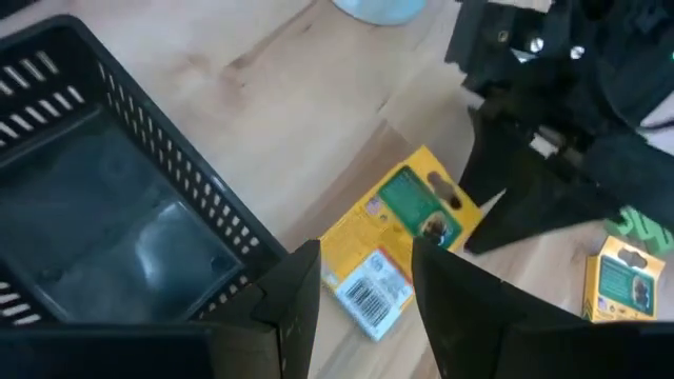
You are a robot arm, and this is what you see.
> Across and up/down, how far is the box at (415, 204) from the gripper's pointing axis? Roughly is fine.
right: 42 mm, down: 33 mm
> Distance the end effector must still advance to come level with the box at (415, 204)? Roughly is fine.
124 mm
